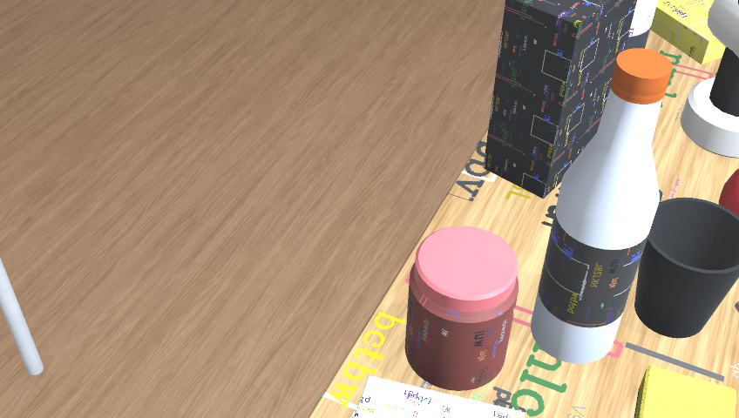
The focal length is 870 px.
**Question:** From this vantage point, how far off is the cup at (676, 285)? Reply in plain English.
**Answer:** In camera coordinates, the cup at (676, 285) has a depth of 58.8 cm.

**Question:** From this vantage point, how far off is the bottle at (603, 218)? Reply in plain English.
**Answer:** In camera coordinates, the bottle at (603, 218) has a depth of 52.0 cm.

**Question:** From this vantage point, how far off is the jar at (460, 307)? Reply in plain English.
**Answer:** In camera coordinates, the jar at (460, 307) has a depth of 53.5 cm.

